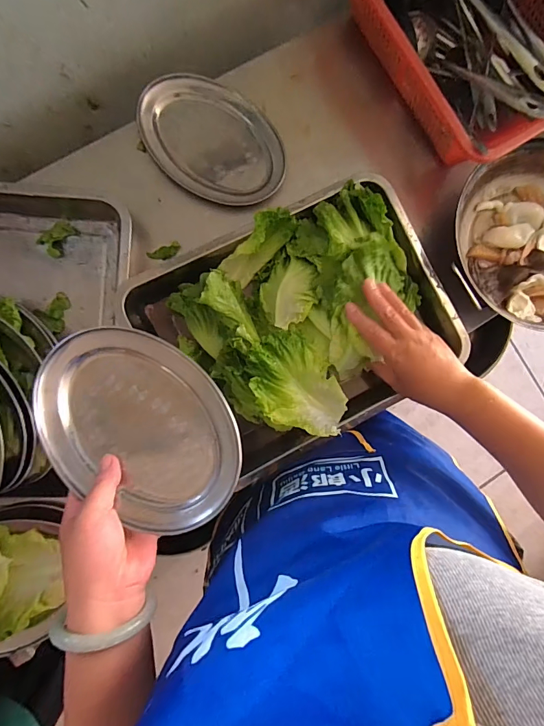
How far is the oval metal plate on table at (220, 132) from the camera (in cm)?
53.1
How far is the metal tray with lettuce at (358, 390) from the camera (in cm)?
50.1
